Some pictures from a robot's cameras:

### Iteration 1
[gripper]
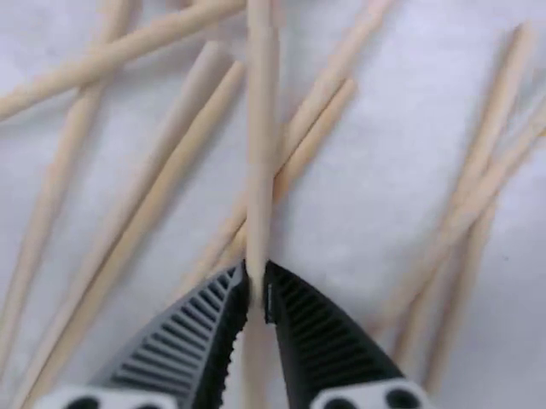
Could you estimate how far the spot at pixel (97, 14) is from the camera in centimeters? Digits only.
10.1

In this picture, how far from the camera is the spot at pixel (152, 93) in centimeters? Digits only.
11.1

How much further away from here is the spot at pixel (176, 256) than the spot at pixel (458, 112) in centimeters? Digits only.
2.3


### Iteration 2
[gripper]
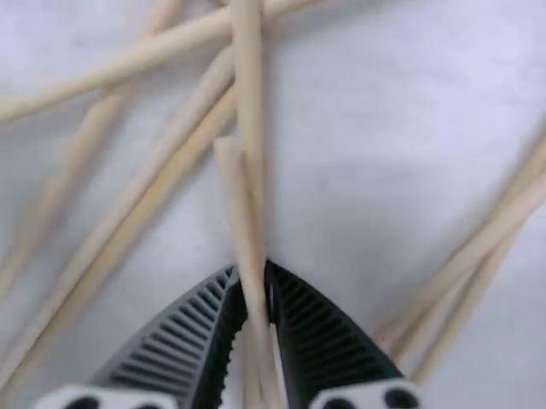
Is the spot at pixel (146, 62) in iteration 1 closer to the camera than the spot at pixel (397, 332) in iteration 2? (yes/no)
yes

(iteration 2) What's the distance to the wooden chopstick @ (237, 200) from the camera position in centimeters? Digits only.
11.8

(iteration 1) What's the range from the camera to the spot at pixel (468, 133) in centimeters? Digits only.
11.0

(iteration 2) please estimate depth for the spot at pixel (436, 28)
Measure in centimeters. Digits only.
10.2

